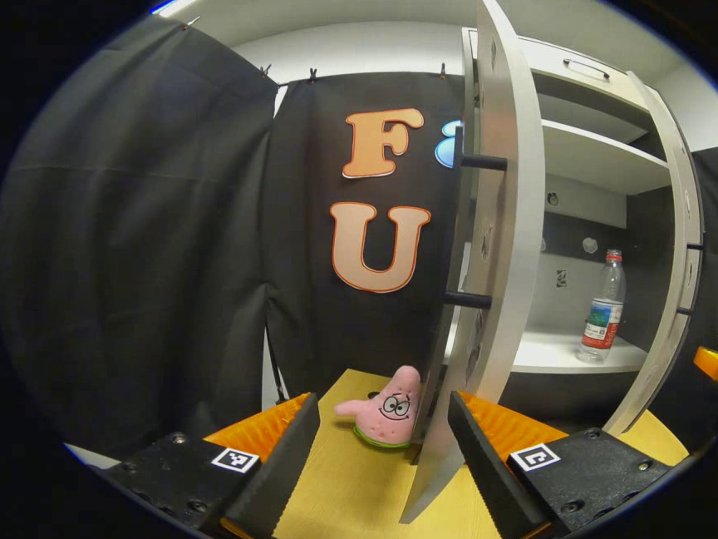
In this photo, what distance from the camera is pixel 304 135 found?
84.6cm

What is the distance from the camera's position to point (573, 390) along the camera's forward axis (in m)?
0.453

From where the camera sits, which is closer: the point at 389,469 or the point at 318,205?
the point at 389,469

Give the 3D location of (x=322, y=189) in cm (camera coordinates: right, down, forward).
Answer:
(-12.9, -30.6, 85.6)

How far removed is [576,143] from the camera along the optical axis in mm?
317

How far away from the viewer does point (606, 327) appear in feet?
0.937

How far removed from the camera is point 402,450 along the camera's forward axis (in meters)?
0.466

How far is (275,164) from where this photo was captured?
0.843 meters

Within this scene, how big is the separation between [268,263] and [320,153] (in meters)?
0.466

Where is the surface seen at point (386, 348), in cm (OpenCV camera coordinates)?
(9.0, 30.5, 85.8)

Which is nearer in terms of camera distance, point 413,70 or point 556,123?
point 556,123

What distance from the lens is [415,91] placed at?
2.445 ft

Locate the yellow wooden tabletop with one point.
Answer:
(351, 498)

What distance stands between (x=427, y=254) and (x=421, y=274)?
71 mm

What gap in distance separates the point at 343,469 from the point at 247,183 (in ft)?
3.050

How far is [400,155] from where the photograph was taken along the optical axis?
2.553 ft

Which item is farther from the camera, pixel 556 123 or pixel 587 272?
pixel 587 272

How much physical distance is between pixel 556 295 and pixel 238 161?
103.4cm
